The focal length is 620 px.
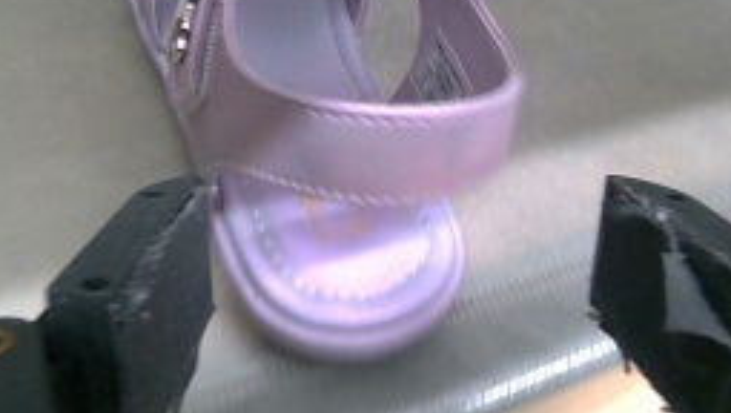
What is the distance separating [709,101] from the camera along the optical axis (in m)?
0.20

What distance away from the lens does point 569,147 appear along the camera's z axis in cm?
18.2

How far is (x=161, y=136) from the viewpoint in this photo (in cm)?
16.6

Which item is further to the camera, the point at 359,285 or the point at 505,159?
the point at 505,159

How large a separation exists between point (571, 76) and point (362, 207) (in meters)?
0.10

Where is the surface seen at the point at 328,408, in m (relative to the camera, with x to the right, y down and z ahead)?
(-0.008, 0.041, 0.126)

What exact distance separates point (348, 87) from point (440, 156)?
0.07 m

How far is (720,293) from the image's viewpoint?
7.6cm

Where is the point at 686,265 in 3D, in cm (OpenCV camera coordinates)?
(4.2, 0.8, 8.2)

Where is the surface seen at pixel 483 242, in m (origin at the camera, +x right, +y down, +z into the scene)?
(0.030, 0.009, 0.158)

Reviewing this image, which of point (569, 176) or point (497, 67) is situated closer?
point (497, 67)

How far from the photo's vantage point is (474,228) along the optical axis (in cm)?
16.1

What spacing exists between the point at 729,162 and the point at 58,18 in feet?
0.68

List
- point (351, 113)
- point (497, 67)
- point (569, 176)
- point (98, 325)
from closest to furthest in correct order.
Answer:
1. point (98, 325)
2. point (351, 113)
3. point (497, 67)
4. point (569, 176)

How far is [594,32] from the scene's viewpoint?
214mm

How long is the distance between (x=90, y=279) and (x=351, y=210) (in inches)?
2.95

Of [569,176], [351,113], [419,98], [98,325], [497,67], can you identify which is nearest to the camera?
[98,325]

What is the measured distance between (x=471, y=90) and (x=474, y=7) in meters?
0.02

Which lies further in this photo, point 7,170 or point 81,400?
point 7,170

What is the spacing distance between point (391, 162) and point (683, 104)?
14.0 centimetres

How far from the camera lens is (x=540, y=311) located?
0.481ft

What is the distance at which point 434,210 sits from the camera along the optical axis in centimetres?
14.4

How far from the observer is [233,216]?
135mm
